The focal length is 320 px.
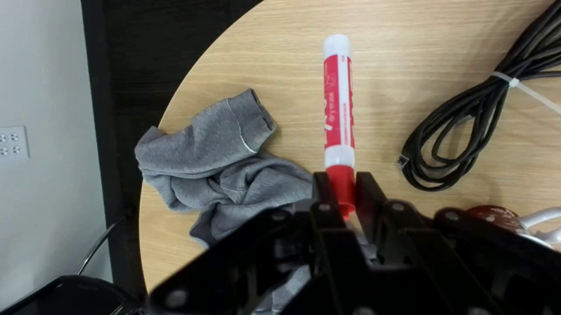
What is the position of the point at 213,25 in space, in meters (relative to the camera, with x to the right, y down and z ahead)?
(-0.271, -0.516, 1.248)

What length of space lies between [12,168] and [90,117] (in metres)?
0.382

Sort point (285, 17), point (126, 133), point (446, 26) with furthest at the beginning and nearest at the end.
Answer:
point (126, 133), point (285, 17), point (446, 26)

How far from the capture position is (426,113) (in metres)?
0.401

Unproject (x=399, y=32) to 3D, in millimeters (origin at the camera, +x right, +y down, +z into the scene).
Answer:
(144, -155, 396)

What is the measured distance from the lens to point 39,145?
1214 millimetres

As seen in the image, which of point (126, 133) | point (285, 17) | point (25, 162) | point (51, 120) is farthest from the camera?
point (126, 133)

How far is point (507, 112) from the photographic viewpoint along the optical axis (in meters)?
0.373

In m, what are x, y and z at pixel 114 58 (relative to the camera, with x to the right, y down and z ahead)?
(-0.754, -0.447, 1.437)

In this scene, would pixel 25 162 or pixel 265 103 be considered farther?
pixel 25 162

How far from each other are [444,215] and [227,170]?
36.7 cm

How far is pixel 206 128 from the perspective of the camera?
0.476 metres

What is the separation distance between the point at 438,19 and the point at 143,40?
130.3 centimetres

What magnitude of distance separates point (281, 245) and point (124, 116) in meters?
1.559

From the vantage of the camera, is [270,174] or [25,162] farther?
[25,162]

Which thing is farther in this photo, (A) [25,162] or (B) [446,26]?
(A) [25,162]

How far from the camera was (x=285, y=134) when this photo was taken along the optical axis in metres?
0.466

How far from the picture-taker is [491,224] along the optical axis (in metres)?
0.116

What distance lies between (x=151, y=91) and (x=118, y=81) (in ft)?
0.620

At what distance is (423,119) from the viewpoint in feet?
1.325

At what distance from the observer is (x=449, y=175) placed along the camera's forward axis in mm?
390

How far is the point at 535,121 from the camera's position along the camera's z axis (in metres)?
0.366

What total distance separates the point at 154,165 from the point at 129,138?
114.2 cm
